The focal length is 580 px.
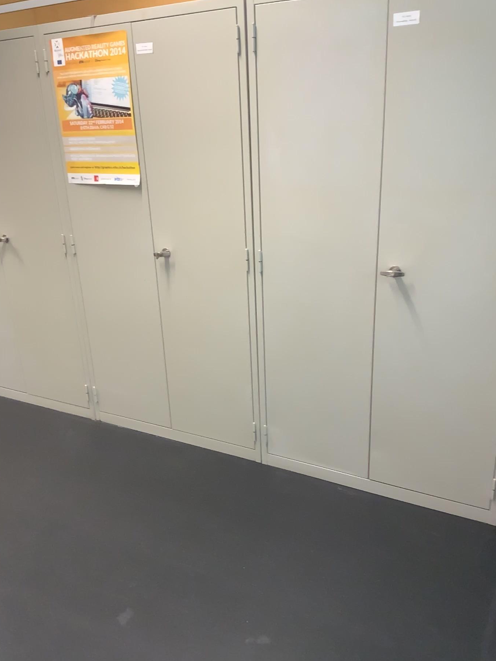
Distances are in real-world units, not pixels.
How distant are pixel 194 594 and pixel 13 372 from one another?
6.30 ft

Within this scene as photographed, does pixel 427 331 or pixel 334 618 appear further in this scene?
pixel 427 331

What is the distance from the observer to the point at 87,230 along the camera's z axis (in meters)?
2.72

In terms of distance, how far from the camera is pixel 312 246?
7.26 ft

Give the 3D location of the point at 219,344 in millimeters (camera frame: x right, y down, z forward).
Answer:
(-127, 64, 2576)

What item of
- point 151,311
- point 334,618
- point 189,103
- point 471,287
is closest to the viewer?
point 334,618

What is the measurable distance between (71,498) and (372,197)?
1719 mm

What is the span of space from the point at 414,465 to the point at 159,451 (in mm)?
1191

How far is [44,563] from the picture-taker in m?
2.10

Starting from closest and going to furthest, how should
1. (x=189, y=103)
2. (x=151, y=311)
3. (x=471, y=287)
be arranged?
(x=471, y=287) < (x=189, y=103) < (x=151, y=311)

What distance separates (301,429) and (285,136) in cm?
120

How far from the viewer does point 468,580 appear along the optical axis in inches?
77.5

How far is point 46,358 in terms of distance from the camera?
3162 mm

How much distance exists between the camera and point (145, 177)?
2.48 m

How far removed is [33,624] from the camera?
1849 mm

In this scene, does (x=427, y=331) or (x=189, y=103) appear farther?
(x=189, y=103)

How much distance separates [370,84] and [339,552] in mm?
1623

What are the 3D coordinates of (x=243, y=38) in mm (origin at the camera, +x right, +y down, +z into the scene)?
(-14, -1038, 2069)

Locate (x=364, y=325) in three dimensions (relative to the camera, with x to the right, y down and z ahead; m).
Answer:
(0.44, -0.02, 2.22)

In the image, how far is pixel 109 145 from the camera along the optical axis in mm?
2500

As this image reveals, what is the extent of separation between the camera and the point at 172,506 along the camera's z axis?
7.85 ft

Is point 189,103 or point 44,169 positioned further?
point 44,169

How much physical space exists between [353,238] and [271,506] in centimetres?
112
